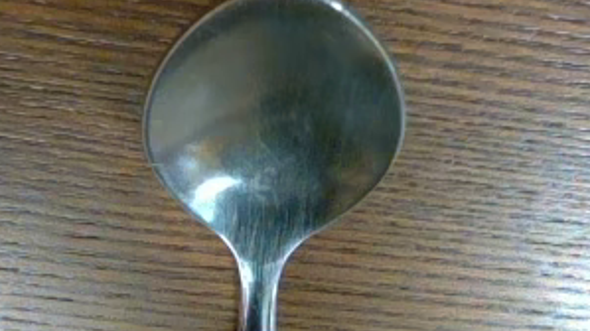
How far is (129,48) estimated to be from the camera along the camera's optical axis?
0.074 metres

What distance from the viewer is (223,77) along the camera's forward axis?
0.074 metres

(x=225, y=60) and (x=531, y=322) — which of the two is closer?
(x=225, y=60)

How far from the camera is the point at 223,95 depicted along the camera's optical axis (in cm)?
7.5

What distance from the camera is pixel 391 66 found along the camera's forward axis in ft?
0.249

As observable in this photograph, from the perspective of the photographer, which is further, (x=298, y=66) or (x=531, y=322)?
(x=531, y=322)

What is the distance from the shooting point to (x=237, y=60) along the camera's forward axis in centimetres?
7.3

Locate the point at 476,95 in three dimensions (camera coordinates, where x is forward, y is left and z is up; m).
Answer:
(0.079, -0.022, 0.008)

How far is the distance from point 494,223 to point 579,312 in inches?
0.81

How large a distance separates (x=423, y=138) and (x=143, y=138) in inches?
1.36

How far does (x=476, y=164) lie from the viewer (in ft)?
0.272

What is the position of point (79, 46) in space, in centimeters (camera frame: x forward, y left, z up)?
(7.3, 2.5, 1.4)

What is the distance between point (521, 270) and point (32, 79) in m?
0.069

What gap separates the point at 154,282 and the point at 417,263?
36mm

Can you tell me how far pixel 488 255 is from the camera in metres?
0.089

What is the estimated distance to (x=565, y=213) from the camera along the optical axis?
0.284ft

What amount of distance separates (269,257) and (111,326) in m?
0.027

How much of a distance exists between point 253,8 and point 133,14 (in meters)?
0.014

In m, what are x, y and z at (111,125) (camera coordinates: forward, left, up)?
(0.078, 0.023, 0.005)

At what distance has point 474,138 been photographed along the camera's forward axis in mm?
81
